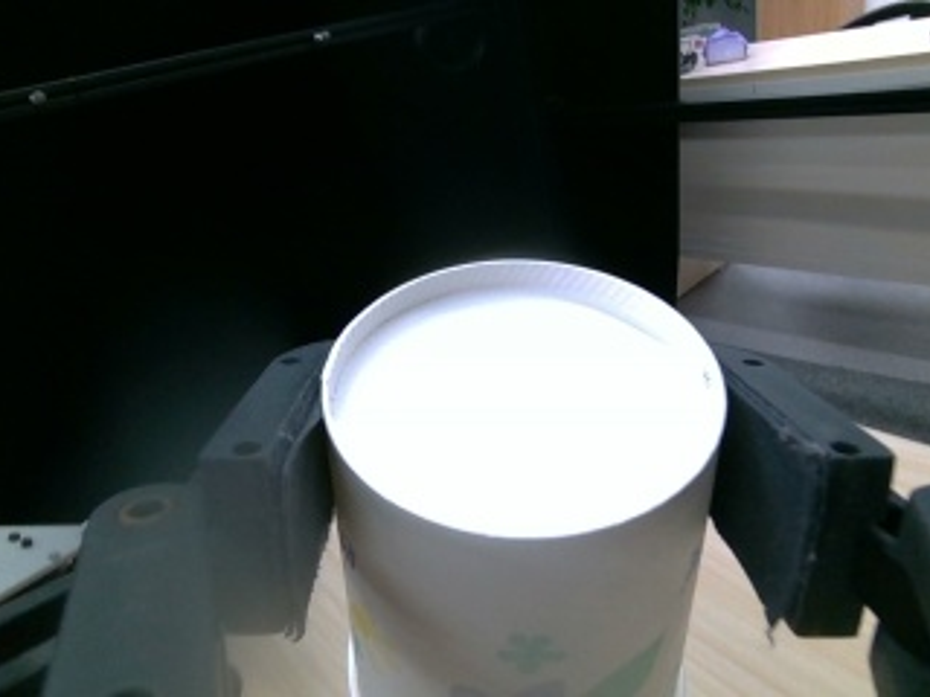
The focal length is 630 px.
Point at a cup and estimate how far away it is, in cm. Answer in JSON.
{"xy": [527, 480], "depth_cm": 7.7}
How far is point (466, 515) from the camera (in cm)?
7.3
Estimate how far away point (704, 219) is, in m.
1.761
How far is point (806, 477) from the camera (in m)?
0.072
